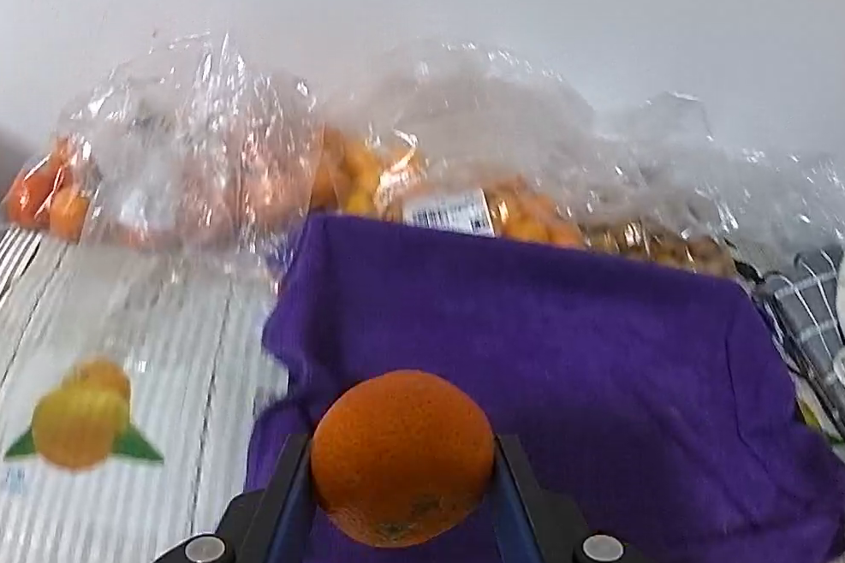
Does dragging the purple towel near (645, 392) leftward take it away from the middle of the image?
no
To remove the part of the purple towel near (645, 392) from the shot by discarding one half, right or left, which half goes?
right
